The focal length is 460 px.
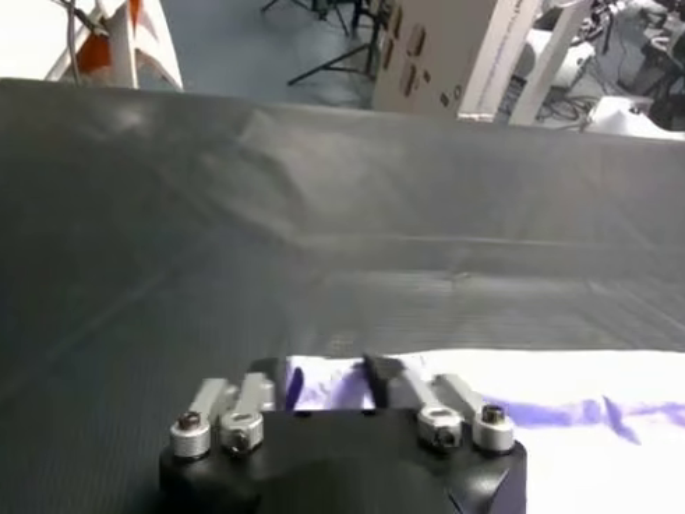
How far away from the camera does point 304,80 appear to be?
2.277 metres

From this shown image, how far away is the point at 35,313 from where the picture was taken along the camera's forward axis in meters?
0.220

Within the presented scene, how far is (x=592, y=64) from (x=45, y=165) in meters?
3.589

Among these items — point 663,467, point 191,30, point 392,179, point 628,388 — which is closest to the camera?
point 663,467

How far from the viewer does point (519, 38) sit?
112.4cm

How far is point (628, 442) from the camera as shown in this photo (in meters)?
0.233

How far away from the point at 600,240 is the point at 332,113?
0.789 feet

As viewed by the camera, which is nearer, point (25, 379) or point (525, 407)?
point (25, 379)

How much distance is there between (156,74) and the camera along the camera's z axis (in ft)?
2.995

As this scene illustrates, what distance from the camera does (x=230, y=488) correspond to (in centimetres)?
13.4

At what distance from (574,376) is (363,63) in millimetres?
2499

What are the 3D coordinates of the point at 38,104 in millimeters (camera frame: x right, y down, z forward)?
(-242, -121, 345)

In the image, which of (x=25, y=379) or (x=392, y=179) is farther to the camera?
(x=392, y=179)

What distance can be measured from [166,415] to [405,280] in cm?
15.7

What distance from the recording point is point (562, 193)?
0.393 m

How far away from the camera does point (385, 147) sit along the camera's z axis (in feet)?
1.283

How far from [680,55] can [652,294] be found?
80.41 inches

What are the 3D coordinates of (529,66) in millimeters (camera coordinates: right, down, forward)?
(1023, -1048, 2599)

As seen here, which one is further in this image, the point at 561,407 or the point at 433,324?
the point at 433,324

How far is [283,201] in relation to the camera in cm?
31.9

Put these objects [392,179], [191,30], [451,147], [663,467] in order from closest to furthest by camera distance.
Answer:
[663,467]
[392,179]
[451,147]
[191,30]

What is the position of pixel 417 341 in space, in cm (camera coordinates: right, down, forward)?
(4.1, 4.6, 25.7)

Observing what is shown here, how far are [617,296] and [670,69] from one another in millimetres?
2265
